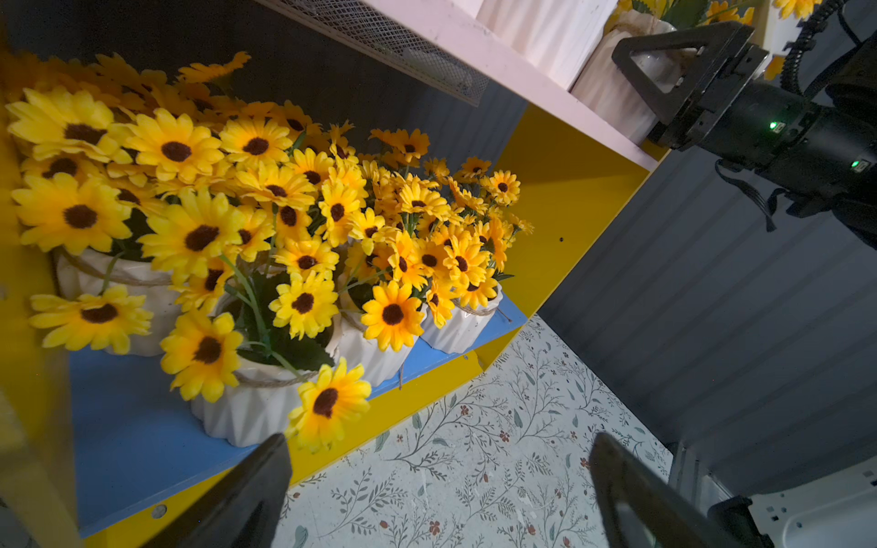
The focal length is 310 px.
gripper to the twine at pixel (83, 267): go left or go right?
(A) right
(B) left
B
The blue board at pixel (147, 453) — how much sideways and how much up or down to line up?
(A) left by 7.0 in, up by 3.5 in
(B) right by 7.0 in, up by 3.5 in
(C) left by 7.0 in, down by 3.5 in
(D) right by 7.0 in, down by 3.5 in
C
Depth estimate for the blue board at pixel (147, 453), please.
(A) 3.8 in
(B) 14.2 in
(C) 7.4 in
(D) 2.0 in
C
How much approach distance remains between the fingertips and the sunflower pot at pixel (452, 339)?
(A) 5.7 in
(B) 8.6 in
B
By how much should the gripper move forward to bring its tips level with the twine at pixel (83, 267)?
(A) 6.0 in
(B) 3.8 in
B
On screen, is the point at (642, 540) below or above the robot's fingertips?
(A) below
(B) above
A
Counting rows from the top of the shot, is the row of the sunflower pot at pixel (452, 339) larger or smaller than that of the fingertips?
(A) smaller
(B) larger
A
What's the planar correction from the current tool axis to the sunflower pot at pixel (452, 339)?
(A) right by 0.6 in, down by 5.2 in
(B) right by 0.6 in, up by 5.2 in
A
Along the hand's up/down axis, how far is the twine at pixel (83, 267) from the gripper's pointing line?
up by 0.4 in
